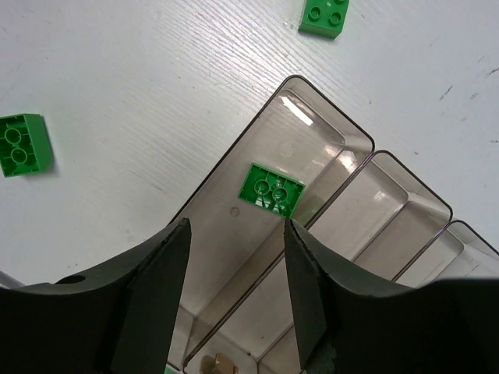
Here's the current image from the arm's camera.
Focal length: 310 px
Q: A crop window is centered on the green brick at (323, 19). To re-center it on the green lego at (25, 144), which way should it slide, right or left? Return JSON.
A: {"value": "left"}
Q: After rotating the image 180 degrees, is the green lego at (25, 144) on the right or left of the green brick at (323, 19)? Return JSON.
A: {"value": "right"}
Q: If this image loads line by line from the bottom up, which of the green lego at (25, 144) or the green brick at (323, 19) appears on screen first? Return JSON.
A: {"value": "the green lego"}
